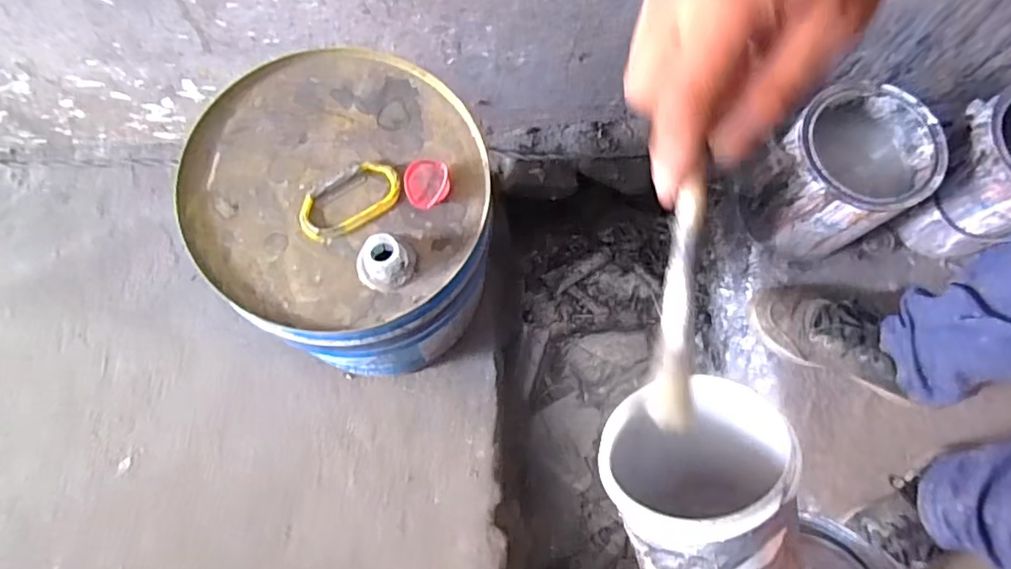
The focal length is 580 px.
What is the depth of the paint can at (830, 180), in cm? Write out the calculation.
Opposite edges: (744, 224), (933, 114)
Actual size: about 28.3 cm
Size in pixels = sqrt((933 - 744)^2 + (224 - 114)^2) = 219 px
Distance from the camera = focal length * actual size / size in pixels = 580 * 28.3 / 219 = 74.9 cm
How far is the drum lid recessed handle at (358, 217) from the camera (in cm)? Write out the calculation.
Opposite edges: (301, 230), (398, 173)
Actual size: about 9.5 cm
Size in pixels = sqrt((398 - 301)^2 + (230 - 173)^2) = 113 px
Distance from the camera = focal length * actual size / size in pixels = 580 * 9.5 / 113 = 48.8 cm
